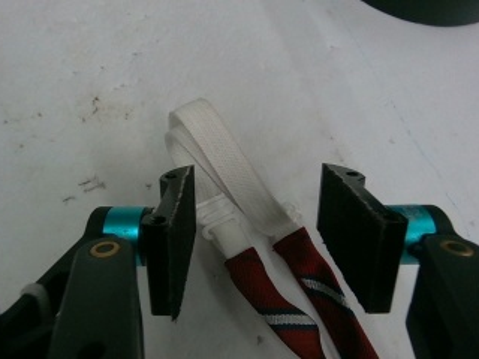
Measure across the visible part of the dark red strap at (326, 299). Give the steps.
Actual size ≈ 1.2 cm
Edge pixels: (314, 307), (341, 291)
Apparent size = sqrt((341 - 314)^2 + (307 - 291)^2) = 31 px
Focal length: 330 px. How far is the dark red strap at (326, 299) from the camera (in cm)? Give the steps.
Depth = focal length * actual size / apparent size = 330 * 1.2 / 31 = 12.8 cm
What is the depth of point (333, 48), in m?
0.156
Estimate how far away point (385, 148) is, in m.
0.146
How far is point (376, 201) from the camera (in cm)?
7.7
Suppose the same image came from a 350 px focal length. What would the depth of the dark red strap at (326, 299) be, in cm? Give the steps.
Depth = focal length * actual size / apparent size = 350 * 1.2 / 31 = 13.5 cm
